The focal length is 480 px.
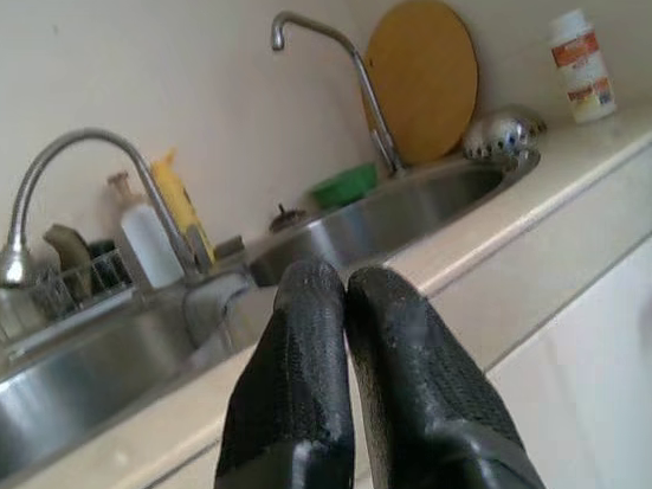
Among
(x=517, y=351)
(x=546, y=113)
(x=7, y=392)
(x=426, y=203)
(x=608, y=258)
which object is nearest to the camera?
(x=517, y=351)

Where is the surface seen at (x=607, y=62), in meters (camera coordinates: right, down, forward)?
(0.363, -0.235, 0.619)

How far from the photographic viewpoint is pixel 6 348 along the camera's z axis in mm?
642

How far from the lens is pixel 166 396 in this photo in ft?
1.067

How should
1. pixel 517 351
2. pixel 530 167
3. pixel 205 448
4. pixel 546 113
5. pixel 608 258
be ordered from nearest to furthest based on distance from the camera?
pixel 205 448
pixel 517 351
pixel 608 258
pixel 530 167
pixel 546 113

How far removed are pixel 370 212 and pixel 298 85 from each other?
11.78 inches

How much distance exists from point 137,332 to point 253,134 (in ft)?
1.347

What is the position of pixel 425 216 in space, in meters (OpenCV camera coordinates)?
(0.165, -0.047, 0.804)

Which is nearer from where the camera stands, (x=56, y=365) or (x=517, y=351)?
(x=517, y=351)

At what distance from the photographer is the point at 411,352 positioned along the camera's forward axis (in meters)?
0.066

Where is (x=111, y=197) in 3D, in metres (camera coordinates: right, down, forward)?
(-0.351, -0.077, 0.775)

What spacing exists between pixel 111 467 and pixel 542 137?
63.9cm

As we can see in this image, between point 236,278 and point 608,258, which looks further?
point 236,278

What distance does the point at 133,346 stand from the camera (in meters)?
0.669

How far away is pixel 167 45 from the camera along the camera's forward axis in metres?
0.820

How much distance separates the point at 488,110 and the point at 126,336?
0.658 metres

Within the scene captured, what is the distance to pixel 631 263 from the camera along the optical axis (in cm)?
43.6

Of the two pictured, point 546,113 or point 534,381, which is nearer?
point 534,381

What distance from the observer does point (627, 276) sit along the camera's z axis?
1.424 feet

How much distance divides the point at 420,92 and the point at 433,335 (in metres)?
0.851

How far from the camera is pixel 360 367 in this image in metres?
0.083

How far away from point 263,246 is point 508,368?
0.494 m

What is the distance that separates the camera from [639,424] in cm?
44.2
